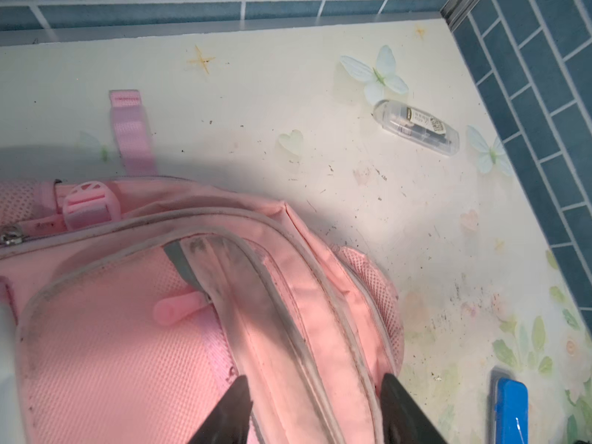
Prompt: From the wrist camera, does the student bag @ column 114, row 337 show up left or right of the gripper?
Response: I'd say left.

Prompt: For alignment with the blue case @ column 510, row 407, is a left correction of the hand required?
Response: No

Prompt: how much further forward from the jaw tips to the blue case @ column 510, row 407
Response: Estimated 139 millimeters.

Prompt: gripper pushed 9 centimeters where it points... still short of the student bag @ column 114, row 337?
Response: No

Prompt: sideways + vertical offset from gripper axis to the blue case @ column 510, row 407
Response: The sideways and vertical offset from the gripper's axis to the blue case @ column 510, row 407 is 265 millimeters right and 242 millimeters down.

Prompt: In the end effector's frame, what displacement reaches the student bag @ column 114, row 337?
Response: Go 118 millimeters left, 26 millimeters down and 49 millimeters forward.

